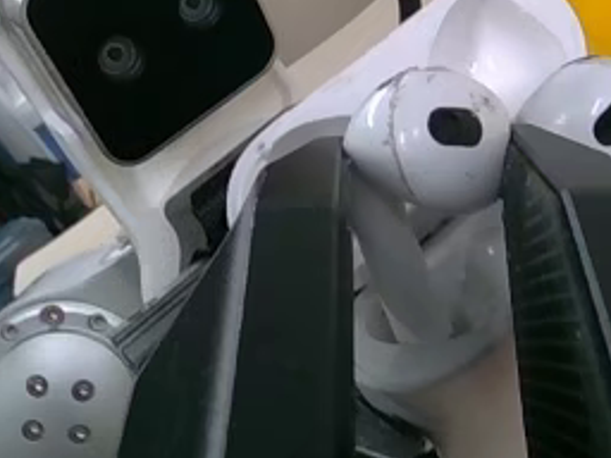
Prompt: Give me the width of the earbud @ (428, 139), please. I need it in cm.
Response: 1.6 centimetres.

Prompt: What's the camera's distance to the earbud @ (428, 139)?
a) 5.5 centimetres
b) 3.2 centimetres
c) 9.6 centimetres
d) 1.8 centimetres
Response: c

